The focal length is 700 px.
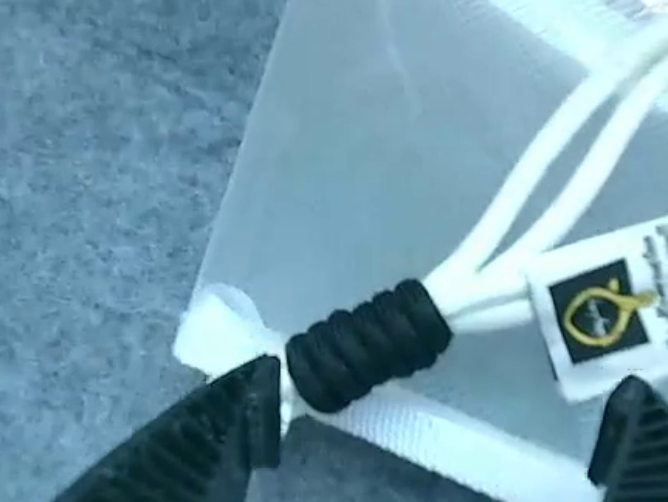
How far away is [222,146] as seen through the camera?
184 mm

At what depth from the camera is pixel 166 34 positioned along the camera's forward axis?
190 mm

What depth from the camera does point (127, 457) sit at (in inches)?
3.84

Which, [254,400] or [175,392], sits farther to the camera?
[175,392]

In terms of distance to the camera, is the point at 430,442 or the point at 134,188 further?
the point at 134,188

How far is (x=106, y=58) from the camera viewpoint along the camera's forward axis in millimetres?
195

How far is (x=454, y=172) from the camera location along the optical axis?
6.57 inches

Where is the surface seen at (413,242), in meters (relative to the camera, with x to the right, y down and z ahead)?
(0.019, -0.002, 0.169)

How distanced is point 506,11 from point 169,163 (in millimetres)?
94

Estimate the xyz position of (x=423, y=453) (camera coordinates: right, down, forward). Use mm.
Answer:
(20, 45, 157)

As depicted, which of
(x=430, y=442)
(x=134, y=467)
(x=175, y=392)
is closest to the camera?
(x=134, y=467)

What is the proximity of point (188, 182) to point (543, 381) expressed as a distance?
4.04 inches

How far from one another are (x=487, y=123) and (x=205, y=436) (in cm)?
10.1

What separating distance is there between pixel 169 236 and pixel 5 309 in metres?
0.056

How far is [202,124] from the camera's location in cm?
18.6

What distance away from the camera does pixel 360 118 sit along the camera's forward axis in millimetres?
174

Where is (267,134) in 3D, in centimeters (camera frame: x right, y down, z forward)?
(-1.7, -3.0, 18.1)

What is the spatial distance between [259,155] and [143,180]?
0.035m

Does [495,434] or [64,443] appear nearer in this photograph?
[495,434]

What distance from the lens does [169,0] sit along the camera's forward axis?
0.190 metres

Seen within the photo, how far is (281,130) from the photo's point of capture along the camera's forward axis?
0.590ft

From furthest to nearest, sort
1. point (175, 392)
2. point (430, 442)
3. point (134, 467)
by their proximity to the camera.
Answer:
point (175, 392) > point (430, 442) > point (134, 467)

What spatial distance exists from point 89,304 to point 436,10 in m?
0.121
